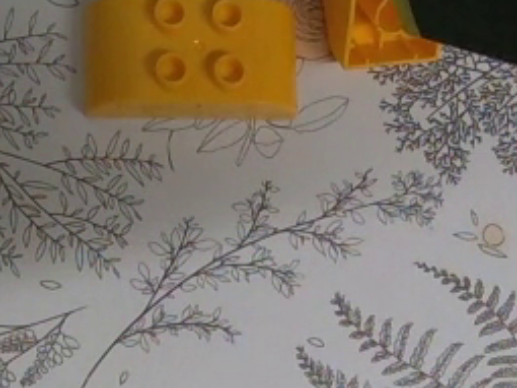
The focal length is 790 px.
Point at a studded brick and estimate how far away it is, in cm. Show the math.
Pixel: (189, 49)
Edges: (84, 51), (297, 51)
Apparent size = 297 − 84 = 213 px
True size ≈ 6.2 cm
Depth = focal length × true size / apparent size = 790 × 6.2 / 213 = 23.0 cm
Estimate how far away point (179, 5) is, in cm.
21.8
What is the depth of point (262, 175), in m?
0.241
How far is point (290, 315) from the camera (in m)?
0.239
